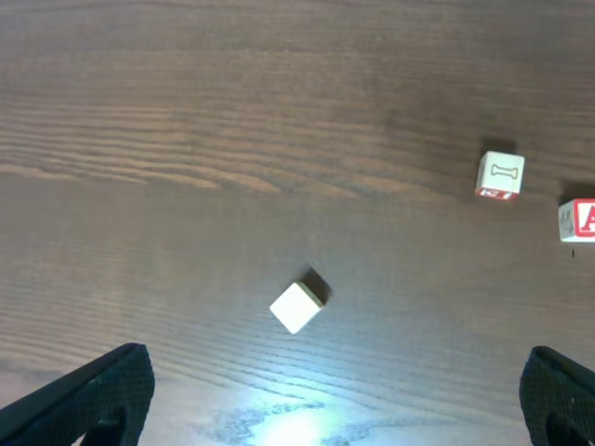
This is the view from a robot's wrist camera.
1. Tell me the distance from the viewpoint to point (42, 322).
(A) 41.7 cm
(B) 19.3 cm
A
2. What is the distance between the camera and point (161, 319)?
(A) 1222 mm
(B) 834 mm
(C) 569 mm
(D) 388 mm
D
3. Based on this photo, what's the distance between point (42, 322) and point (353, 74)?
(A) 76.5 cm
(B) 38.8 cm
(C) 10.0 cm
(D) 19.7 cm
B
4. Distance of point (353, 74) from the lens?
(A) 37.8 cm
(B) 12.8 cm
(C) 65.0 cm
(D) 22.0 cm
A
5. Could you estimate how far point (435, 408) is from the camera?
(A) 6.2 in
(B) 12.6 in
B
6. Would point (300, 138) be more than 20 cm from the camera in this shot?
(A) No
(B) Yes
B
